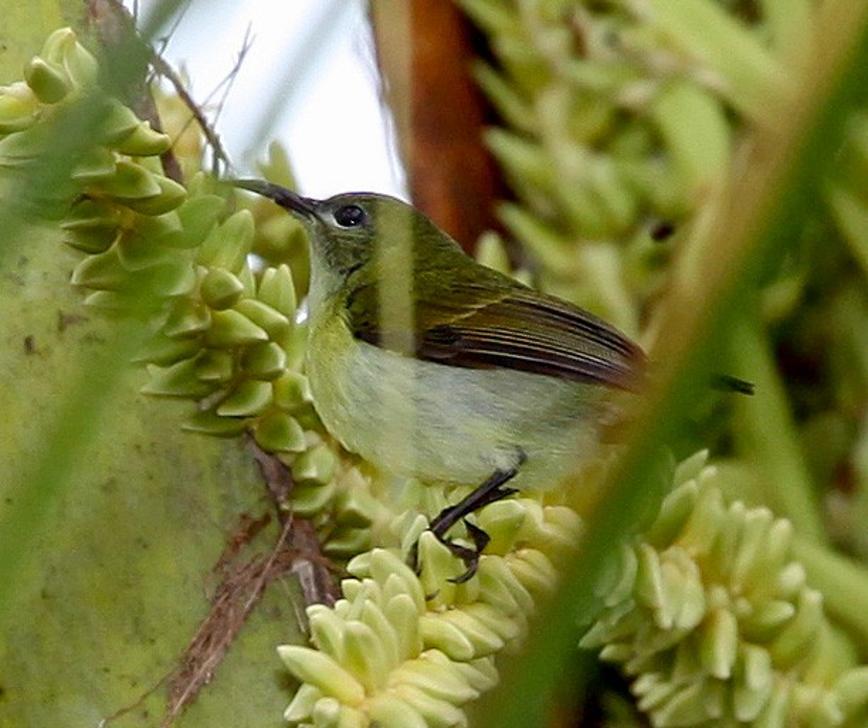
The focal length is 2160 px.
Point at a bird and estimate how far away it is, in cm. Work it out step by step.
Position in the image: (448, 358)
Edges: (233, 182), (576, 463)
Size in the image = √((576 - 233)² + (463 - 182)²) = 443 px
Actual size ≈ 8.1 cm
Distance from the camera = focal length × actual size / size in the image = 2160 × 8.1 / 443 = 39.5 cm
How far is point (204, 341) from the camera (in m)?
0.274
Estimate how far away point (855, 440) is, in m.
0.391
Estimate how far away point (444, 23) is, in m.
0.457
